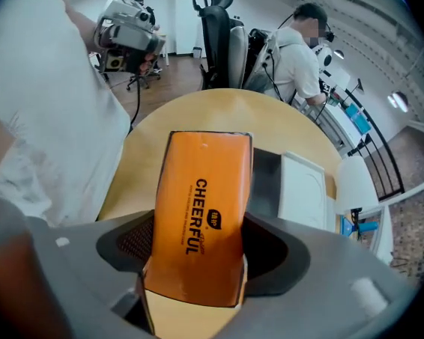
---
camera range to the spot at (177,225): 6cm.
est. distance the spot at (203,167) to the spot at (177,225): 4cm.
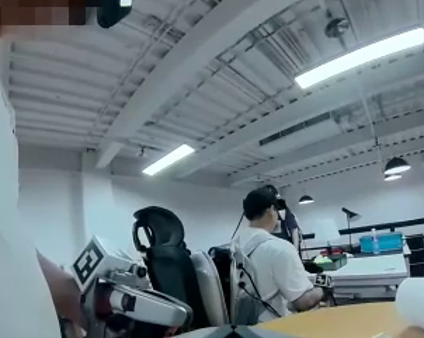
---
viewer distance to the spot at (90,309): 22cm.
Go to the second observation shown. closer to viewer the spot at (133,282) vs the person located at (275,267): The spot at (133,282).
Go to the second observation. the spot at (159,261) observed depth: 74cm.
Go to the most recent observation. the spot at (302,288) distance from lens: 74cm.
